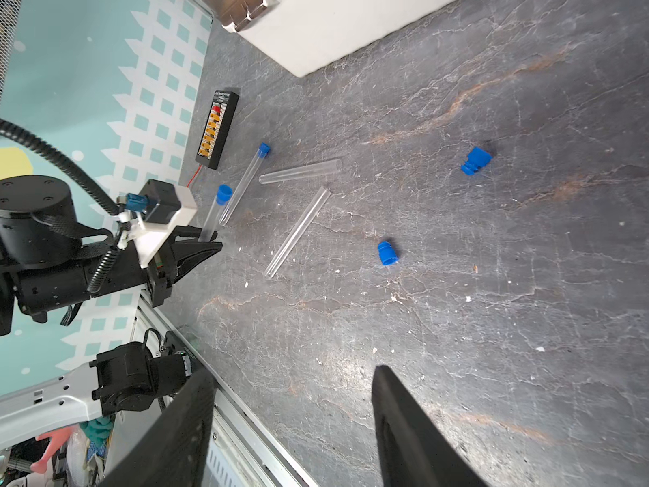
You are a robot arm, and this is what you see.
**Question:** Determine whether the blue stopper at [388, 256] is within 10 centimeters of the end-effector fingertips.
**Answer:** no

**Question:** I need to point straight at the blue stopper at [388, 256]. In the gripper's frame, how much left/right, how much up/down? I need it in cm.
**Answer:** right 9.9 / down 5.2

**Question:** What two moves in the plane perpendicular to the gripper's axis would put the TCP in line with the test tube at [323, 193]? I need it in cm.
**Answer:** right 4.3 / down 2.6

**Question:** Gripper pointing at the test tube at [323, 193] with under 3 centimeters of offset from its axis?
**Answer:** no

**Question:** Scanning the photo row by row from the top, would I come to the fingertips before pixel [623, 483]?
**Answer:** yes

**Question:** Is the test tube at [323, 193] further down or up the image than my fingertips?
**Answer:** up

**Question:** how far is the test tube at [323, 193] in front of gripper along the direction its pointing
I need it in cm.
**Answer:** 28.2

